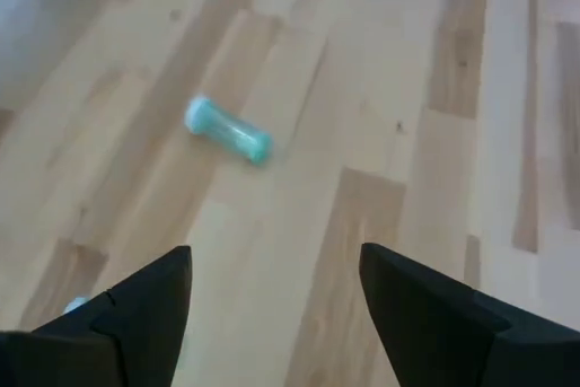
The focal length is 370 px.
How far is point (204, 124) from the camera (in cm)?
27.0
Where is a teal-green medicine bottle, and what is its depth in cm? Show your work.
Pixel: (211, 122)
Edge pixels: (188, 108), (268, 156)
Span in pixels = √((268 − 188)² + (156 − 108)²) = 93 px
Real span ≈ 6.8 cm
Distance = focal length × real span ÷ span in pixels = 370 × 6.8 ÷ 93 = 27.1 cm
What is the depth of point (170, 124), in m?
0.294
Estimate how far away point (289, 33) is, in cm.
33.6
